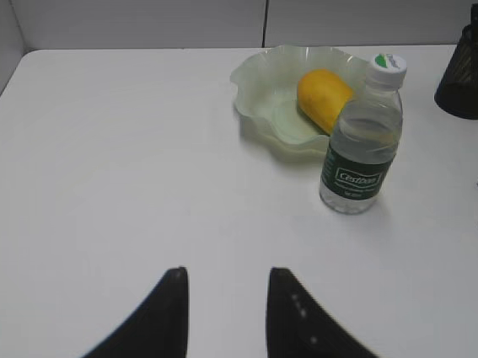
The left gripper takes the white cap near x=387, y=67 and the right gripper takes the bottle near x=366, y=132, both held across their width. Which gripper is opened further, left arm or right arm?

right arm

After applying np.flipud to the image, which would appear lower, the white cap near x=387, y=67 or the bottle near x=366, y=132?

the white cap

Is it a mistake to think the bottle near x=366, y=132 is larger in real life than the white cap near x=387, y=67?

no

